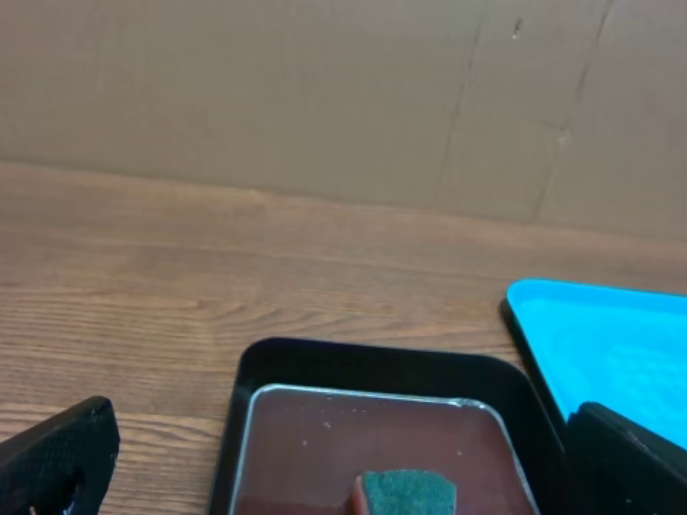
Do you think the spot at pixel (229,289) or the spot at pixel (188,90) is closer to the camera?
The spot at pixel (229,289)
Distance from camera: which is greater, the spot at pixel (543,412) or the spot at pixel (92,334)?
The spot at pixel (92,334)
What's the depth to the spot at pixel (428,188) (inches)?
24.6 inches
